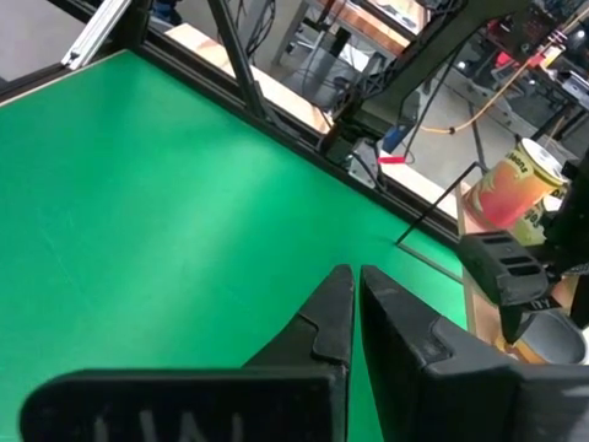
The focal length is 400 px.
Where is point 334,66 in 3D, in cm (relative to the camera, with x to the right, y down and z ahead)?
(28.3, -107.6, 277.5)

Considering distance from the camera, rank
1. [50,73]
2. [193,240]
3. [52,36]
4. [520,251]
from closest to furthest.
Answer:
[520,251], [193,240], [50,73], [52,36]

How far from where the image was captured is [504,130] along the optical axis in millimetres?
4112

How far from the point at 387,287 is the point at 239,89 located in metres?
0.61

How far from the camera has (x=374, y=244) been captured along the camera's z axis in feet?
1.95

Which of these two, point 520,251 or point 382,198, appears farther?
point 382,198

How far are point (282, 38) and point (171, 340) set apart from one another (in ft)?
8.59

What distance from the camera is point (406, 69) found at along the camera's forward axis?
1.668 feet

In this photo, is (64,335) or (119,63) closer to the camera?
(64,335)

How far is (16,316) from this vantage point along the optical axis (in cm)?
32.9

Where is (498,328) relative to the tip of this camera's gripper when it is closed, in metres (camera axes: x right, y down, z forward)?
(0.164, 0.078, 0.235)

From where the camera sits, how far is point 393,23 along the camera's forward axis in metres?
1.49

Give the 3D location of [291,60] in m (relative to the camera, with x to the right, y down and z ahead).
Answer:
(-0.016, -1.114, 2.788)

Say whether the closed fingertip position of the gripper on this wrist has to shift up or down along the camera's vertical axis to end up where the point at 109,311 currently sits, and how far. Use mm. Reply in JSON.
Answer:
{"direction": "down", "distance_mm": 60}

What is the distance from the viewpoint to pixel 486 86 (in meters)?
3.98

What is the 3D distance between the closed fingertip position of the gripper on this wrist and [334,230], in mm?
469

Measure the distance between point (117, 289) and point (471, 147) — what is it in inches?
144.60

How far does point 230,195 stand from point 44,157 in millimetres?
201

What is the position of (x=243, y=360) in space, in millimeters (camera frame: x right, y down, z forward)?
(-48, 133, 387)

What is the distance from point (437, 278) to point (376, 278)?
56.2 cm

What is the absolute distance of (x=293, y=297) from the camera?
462mm

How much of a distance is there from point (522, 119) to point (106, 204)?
441.5cm

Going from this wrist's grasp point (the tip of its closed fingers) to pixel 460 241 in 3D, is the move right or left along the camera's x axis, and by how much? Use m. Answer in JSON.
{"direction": "right", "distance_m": 0.095}

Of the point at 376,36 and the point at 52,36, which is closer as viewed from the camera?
the point at 376,36

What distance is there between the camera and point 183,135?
0.56 meters

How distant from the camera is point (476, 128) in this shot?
152.54 inches

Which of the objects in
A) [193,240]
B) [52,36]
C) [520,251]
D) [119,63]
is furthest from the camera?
[52,36]
